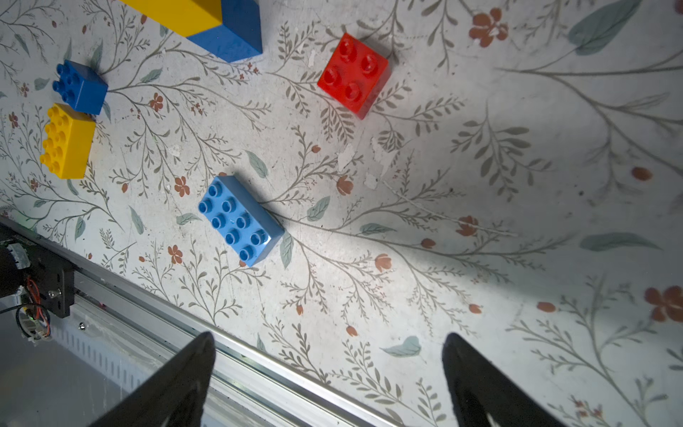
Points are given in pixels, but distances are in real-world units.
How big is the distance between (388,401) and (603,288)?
0.489 ft

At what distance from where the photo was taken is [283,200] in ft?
0.616

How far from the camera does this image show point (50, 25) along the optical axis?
251 mm

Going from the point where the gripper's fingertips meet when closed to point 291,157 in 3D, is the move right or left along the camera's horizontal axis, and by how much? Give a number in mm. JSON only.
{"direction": "left", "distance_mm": 31}

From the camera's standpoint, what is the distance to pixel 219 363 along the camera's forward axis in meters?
0.231

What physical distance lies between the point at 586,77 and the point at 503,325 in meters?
0.135

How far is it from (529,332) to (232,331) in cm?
22.7

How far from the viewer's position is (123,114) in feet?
0.762

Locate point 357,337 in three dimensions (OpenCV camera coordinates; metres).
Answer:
(0.020, 0.091, 0.181)

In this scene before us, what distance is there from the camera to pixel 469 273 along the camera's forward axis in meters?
0.150

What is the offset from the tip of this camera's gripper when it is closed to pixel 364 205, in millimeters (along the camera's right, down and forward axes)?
(22, -53, 72)

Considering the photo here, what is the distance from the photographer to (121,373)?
27.8 centimetres

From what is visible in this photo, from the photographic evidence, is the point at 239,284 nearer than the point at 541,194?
No

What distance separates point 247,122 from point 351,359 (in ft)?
0.626

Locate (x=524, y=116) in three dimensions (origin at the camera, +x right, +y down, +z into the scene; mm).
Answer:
(107, -48, 132)

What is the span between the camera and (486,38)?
133 millimetres

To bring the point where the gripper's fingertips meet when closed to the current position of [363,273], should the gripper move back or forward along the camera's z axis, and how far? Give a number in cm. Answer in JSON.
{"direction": "forward", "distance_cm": 7.8}

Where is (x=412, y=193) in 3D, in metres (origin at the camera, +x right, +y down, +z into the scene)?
(0.053, -0.010, 0.156)

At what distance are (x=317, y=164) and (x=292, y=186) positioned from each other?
1.00 inches

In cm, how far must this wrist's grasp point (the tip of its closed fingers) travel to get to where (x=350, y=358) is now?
10.7

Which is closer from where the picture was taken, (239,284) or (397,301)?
(397,301)

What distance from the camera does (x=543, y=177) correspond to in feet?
0.435

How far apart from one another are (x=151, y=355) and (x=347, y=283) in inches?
9.52

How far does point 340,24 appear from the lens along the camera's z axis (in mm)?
158

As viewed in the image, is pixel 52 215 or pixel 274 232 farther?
pixel 52 215

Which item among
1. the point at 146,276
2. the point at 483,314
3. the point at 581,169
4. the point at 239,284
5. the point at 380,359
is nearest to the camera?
the point at 581,169

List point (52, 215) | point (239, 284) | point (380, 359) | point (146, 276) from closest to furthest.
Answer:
point (380, 359) → point (239, 284) → point (146, 276) → point (52, 215)
